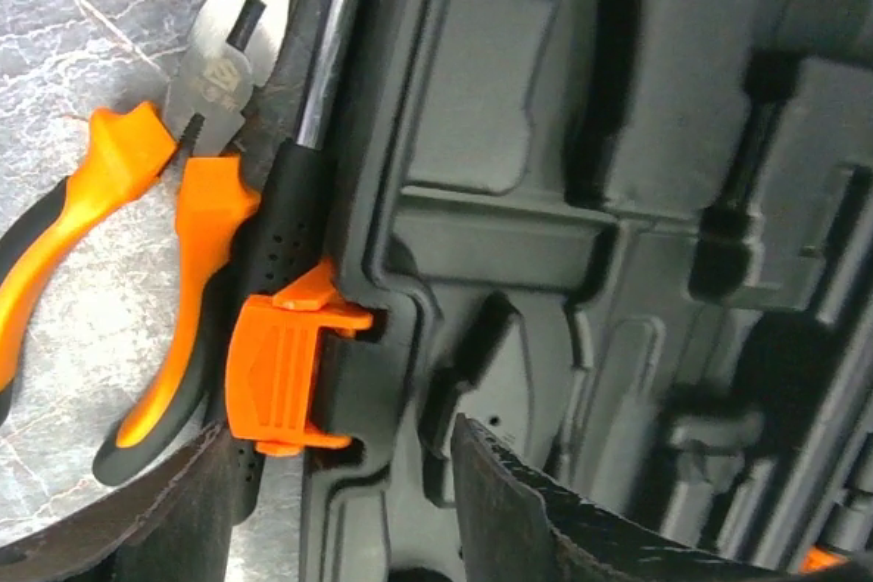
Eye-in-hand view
Q1. If the pliers seen at (139, 139) were turned to face toward the orange latch seen at (286, 317), which way would it face in the image, left or right?
A1. Right

Q2. Scanning the image left to right, which of the pliers seen at (139, 139) or the orange latch seen at (286, 317) would the arm reach last?
A2. The orange latch

